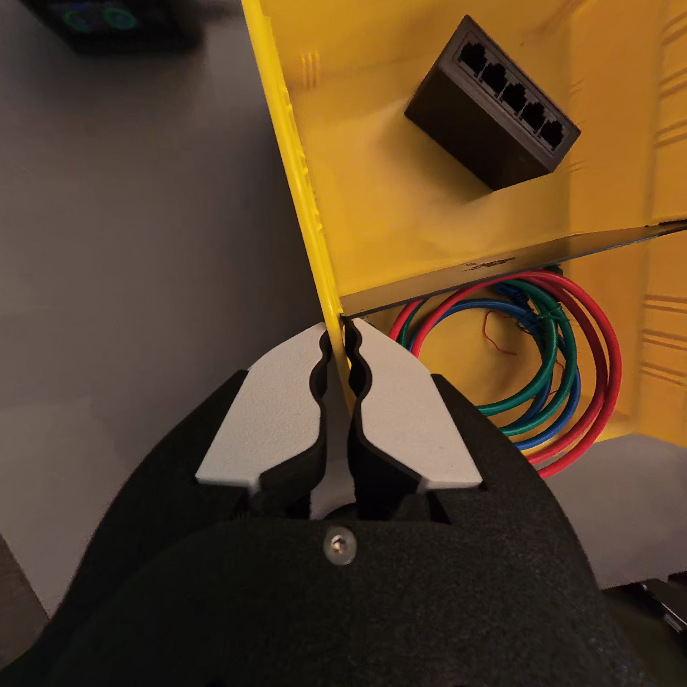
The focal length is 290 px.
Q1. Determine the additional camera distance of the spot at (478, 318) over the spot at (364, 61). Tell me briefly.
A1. The gap is 5.4 centimetres.

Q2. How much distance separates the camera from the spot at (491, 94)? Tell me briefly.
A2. I'd say 14.5 centimetres.

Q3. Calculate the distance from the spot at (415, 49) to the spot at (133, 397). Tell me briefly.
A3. Approximately 29.7 centimetres.

